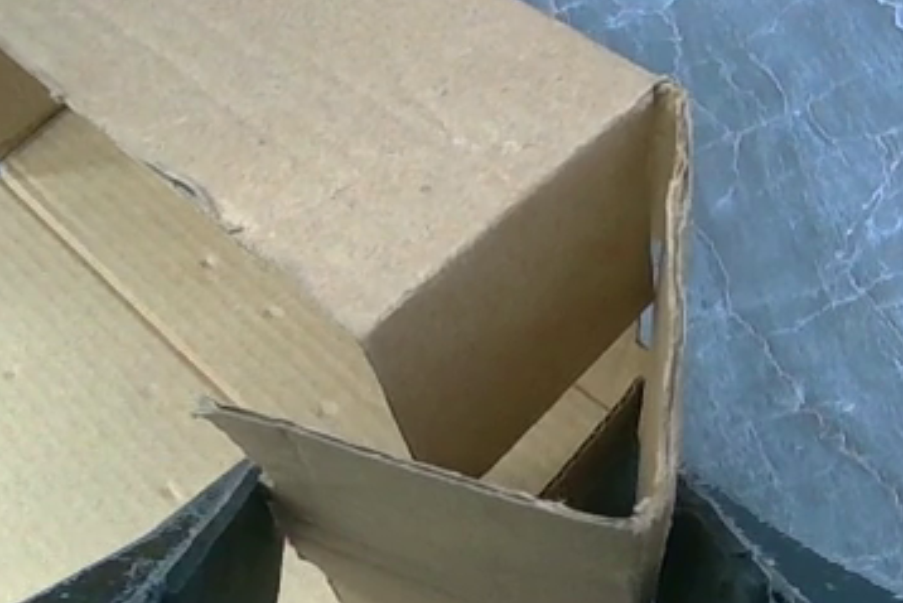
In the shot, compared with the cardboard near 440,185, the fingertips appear lower.
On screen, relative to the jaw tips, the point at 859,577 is lower.
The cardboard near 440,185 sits 2.1 inches from the gripper's fingertips.
